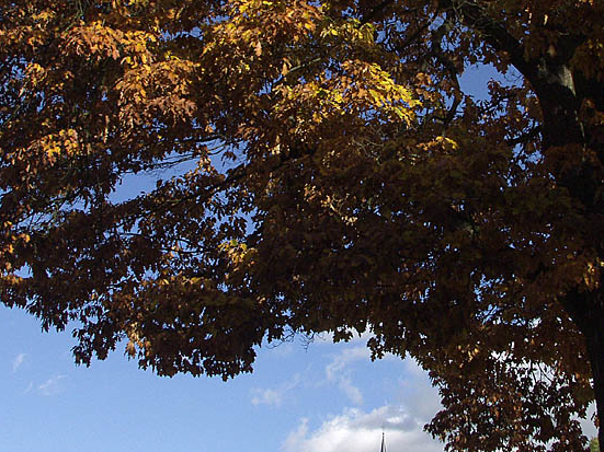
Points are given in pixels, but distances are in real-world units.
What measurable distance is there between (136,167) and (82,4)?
6.53ft

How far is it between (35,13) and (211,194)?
310 centimetres

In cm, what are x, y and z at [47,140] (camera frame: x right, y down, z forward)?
(-271, -92, 1023)

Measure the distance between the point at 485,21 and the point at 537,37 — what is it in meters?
1.10

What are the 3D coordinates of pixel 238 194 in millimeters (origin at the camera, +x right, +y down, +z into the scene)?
(-819, -415, 12292)

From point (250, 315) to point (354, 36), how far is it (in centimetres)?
329

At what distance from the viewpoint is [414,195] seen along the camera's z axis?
931cm

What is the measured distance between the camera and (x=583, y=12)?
903 cm

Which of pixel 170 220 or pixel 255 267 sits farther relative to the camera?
pixel 170 220

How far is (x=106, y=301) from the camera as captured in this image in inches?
478

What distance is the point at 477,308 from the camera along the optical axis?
997 cm

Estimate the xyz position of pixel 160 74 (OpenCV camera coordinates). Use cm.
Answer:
(-146, -156, 977)

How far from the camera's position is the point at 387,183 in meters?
9.46

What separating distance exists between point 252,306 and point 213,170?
91.5 inches

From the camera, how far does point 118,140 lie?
1093cm

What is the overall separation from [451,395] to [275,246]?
6.12 metres

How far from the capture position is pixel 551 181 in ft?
32.0

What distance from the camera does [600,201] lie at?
9.80 m

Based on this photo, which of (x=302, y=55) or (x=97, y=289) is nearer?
(x=302, y=55)

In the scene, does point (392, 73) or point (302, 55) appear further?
point (392, 73)

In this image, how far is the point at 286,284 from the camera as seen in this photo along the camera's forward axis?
10.0m
